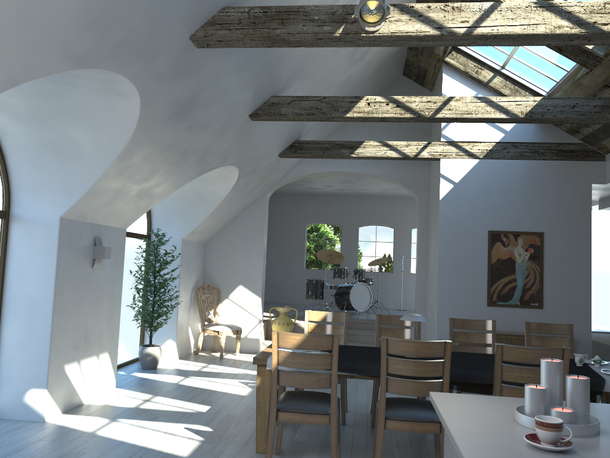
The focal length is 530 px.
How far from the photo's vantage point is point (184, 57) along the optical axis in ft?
13.3

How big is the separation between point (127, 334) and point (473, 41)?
19.3 feet

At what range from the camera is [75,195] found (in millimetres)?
4771

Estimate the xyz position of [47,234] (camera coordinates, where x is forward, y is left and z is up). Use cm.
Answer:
(479, 233, -5)

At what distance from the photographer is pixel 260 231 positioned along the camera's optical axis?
9029 millimetres

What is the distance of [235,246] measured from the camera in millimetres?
9057

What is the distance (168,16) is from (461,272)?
5.31 m

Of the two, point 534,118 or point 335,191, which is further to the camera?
point 335,191

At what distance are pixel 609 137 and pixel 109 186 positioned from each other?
19.9ft

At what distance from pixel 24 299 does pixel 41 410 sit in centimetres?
99

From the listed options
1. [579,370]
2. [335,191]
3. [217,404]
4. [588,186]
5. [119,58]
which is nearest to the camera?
[119,58]

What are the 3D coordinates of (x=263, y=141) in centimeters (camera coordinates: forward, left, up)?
(686, 54, 114)

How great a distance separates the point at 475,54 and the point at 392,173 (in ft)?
7.49

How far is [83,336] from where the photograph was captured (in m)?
5.25

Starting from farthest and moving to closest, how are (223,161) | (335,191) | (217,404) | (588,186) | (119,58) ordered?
1. (335,191)
2. (588,186)
3. (223,161)
4. (217,404)
5. (119,58)

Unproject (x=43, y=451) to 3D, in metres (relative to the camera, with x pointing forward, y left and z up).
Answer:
(3.95, 1.95, -1.66)

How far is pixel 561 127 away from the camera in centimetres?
730

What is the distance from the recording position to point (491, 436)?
1.86 m

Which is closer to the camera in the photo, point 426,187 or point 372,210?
point 426,187

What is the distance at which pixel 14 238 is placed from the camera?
482 cm

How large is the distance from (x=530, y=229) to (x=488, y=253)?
65cm

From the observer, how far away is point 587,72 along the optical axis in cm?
576

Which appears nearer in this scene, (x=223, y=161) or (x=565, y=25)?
(x=565, y=25)
